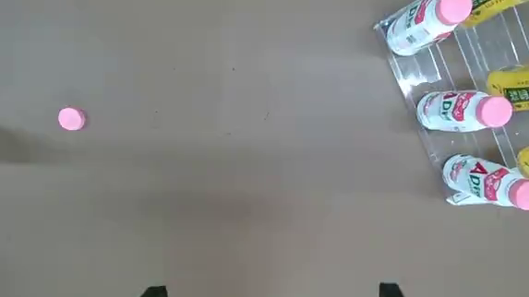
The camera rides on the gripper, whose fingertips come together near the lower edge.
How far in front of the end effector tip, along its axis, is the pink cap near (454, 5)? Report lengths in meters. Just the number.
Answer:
0.295
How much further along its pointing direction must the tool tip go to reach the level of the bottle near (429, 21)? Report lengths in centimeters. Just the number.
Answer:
32.3
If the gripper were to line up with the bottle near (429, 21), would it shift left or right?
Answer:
right
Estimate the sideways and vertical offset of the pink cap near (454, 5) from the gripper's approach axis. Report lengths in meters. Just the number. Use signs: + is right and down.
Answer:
(+0.196, -0.209)
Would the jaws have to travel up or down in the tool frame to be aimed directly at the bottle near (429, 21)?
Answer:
up
